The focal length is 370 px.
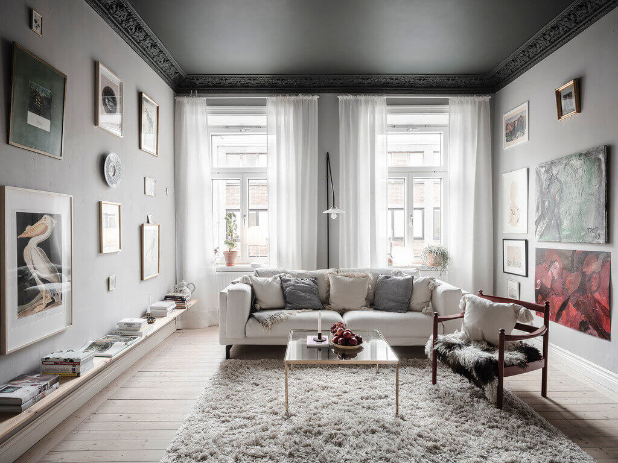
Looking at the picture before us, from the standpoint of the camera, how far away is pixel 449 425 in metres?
2.36

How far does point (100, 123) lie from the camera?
10.2 feet

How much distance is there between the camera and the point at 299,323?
362cm

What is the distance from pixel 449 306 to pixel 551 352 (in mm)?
1204

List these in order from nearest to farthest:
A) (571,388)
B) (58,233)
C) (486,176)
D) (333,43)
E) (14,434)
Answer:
(14,434), (58,233), (571,388), (333,43), (486,176)

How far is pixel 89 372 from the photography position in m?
2.41

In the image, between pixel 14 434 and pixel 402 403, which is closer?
pixel 14 434

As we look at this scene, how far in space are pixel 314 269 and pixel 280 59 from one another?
2576 mm

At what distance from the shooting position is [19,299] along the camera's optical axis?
7.16ft

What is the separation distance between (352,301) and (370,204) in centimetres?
146

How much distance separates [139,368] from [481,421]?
293 cm

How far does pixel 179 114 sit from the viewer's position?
16.1 ft

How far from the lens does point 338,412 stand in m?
2.53

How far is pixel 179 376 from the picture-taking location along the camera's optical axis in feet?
10.8

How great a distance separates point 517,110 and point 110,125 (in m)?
4.36

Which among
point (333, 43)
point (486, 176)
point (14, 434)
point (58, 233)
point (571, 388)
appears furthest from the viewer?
point (486, 176)

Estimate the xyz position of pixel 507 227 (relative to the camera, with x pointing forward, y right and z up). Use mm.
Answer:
(4539, 2422, 48)

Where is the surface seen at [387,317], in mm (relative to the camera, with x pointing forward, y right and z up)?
(3645, 773, -844)

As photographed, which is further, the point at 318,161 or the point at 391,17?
the point at 318,161

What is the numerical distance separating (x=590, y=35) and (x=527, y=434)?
10.9 ft

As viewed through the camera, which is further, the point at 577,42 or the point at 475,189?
the point at 475,189

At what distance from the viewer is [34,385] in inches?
82.2

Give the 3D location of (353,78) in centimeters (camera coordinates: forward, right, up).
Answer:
(478, 57, 197)
